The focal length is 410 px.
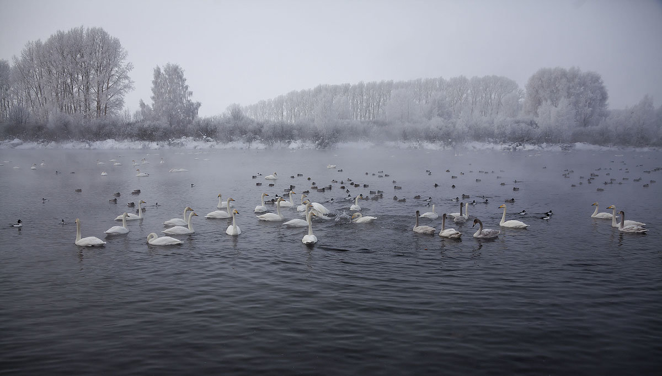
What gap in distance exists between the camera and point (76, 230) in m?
15.4

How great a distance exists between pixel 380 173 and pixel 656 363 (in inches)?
1187

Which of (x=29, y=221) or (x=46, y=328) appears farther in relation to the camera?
(x=29, y=221)

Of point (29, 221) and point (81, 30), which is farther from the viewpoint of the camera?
point (81, 30)

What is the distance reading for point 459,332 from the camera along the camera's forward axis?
789cm

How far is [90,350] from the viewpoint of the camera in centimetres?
721

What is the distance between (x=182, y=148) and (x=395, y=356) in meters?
76.9

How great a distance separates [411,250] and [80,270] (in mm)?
9785

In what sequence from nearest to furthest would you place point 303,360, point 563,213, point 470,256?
point 303,360, point 470,256, point 563,213

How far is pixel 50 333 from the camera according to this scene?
7.84m

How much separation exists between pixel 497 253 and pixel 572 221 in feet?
24.1

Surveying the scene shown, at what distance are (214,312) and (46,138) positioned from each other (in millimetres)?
78920

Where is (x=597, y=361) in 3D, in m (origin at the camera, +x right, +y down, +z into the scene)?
(4.49, 2.93, 6.91)

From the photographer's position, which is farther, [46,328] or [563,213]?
[563,213]

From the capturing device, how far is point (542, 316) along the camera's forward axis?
8.61 metres

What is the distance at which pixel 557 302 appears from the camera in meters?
9.27

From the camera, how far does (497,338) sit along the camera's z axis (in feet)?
25.1

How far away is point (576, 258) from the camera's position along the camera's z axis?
12.6m

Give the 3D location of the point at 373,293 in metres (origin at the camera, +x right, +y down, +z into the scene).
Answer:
(1.01, 2.49, 9.72)

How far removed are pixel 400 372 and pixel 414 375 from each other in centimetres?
21

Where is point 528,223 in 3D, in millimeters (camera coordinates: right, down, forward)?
(8487, 1527, 17594)

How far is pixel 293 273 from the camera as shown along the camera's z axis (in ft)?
36.7

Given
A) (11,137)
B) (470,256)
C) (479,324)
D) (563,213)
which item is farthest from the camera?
(11,137)
